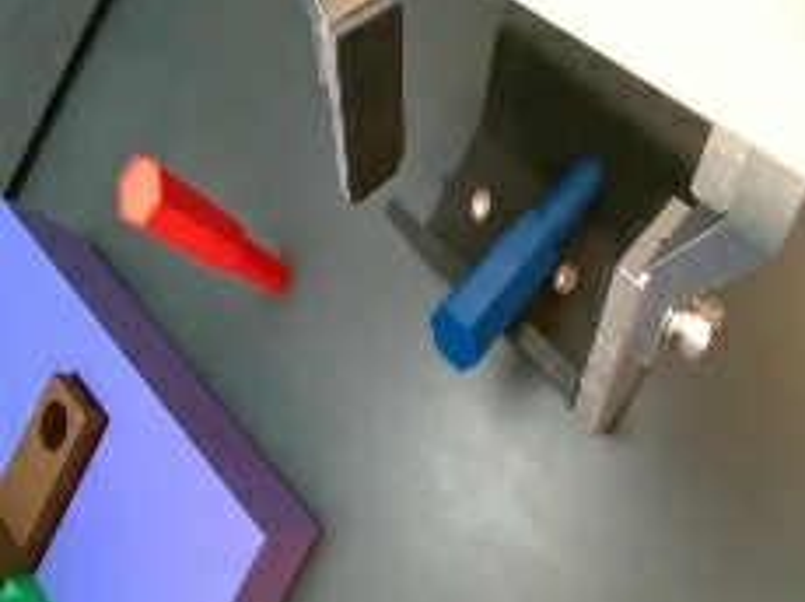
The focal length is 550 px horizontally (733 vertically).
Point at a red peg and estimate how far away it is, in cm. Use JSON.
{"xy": [155, 197], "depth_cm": 21.7}
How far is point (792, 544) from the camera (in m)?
0.23
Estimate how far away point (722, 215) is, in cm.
9.7
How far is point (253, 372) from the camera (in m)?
0.31
